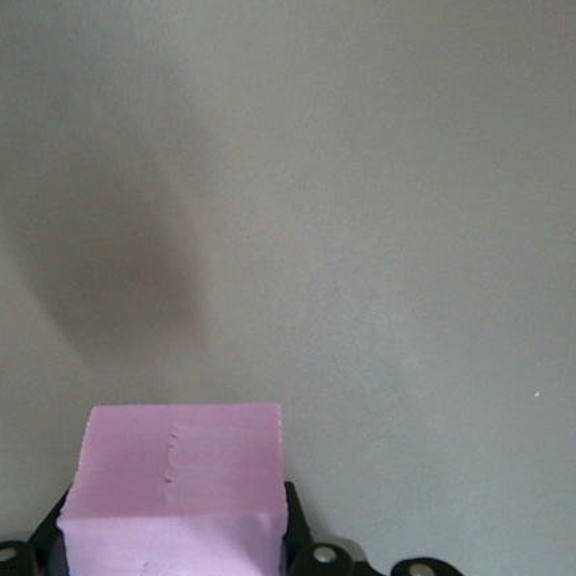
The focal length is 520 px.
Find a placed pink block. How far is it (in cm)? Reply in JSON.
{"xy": [173, 518], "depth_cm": 12.7}
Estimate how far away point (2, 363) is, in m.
0.279
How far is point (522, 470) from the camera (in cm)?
30.7
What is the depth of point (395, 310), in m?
0.268
